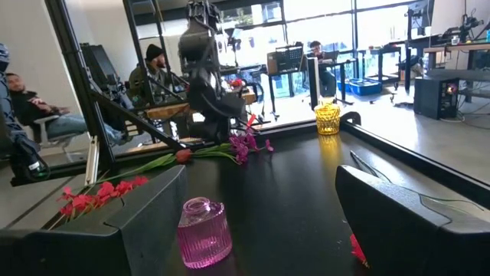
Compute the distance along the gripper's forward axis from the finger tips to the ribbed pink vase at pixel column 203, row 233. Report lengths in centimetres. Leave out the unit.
15.1
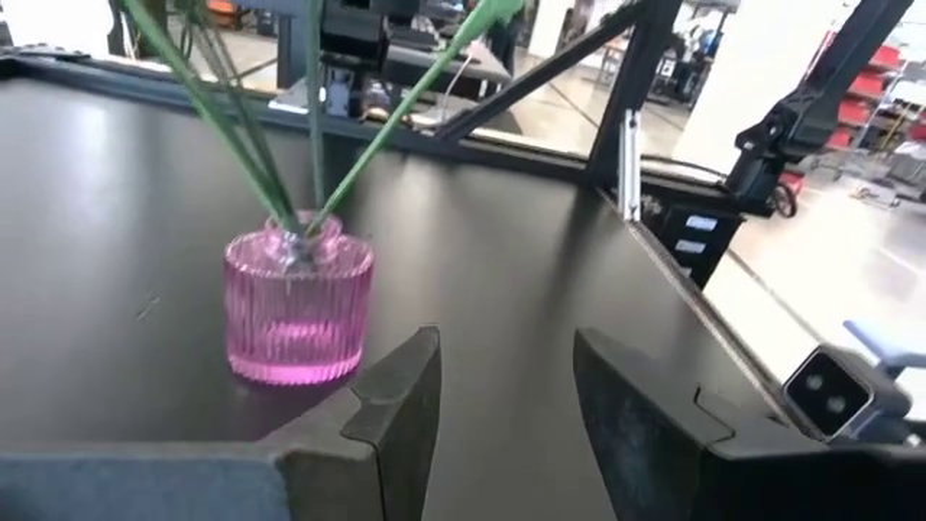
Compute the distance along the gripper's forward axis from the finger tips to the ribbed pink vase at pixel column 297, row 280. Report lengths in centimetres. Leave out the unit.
9.7
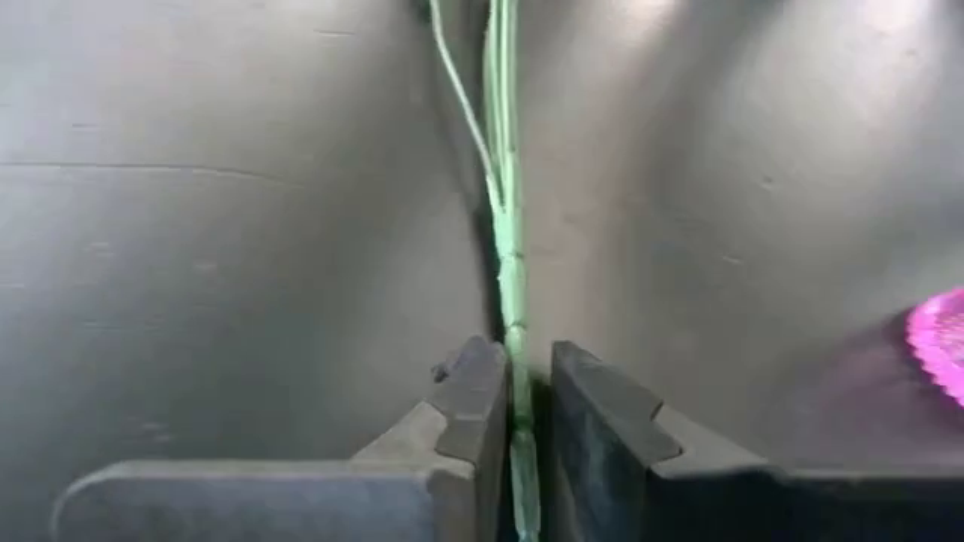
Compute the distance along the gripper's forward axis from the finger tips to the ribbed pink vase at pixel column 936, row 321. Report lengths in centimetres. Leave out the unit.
2.4
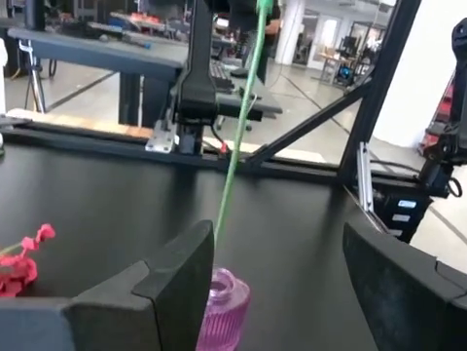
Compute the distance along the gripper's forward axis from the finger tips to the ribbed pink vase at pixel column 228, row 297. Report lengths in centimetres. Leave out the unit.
11.9
